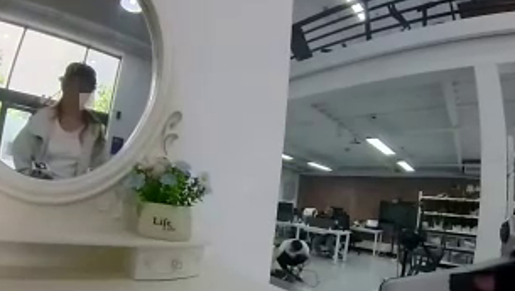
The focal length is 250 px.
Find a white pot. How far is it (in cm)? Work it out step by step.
Location: (161, 222)
Endpoints: (139, 219), (189, 225)
Size in pixels = √((189 − 139)² + (225 − 219)²) = 50 px
Actual size ≈ 11.1 cm
Distance from the camera = focal length × actual size / size in pixels = 250 × 11.1 / 50 = 55.5 cm
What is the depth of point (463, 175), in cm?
418.2
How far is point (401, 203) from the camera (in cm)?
463.5
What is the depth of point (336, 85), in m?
2.84
